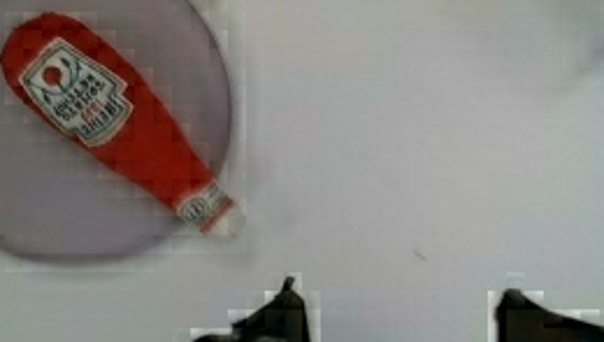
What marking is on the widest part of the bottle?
It has a pale label with a dark border, printed lettering and a small red round shape.
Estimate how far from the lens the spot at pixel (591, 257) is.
Maybe 22.7 inches.
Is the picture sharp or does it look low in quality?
It looks low in quality, with soft detail and blocky compression marks.
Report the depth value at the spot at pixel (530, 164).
Looks like 22.8 inches.
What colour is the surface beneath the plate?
Pale grey or off-white
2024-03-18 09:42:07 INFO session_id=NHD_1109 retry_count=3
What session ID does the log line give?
NHD_1109
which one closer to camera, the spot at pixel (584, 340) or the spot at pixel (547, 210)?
It looks like the spot at pixel (584, 340) is nearer.
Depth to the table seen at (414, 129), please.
The depth is 22.4 inches.
